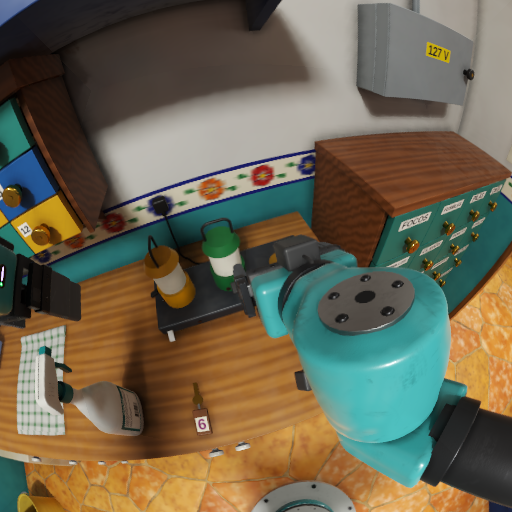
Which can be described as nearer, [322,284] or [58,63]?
[322,284]

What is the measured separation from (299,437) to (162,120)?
142.6cm

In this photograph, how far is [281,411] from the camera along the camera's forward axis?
0.405m

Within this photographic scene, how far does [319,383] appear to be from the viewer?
9.7 centimetres

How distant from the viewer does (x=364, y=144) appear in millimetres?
572

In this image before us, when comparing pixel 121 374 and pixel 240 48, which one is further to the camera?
pixel 121 374

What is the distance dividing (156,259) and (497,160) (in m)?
1.224

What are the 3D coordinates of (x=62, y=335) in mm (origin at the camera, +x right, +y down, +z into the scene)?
(-569, 234, 533)

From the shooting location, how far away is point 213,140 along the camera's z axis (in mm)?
524

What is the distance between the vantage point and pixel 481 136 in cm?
60.4

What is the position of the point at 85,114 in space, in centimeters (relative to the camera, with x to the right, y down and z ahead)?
(-36.0, -29.9, 36.5)

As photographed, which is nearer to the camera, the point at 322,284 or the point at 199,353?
the point at 322,284

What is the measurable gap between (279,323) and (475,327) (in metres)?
1.912

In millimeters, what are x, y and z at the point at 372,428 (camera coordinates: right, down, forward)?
(57, 84, 89)

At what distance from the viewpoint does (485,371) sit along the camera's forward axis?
0.985m

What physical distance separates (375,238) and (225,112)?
438 mm

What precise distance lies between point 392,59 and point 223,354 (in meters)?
0.766

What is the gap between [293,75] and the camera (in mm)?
455

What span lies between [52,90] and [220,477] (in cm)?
158.7

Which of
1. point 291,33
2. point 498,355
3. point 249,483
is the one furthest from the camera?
point 498,355

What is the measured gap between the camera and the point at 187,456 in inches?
38.14

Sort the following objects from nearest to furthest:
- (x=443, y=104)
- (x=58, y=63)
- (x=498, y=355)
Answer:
(x=58, y=63), (x=443, y=104), (x=498, y=355)

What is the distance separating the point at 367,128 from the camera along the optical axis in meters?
0.616
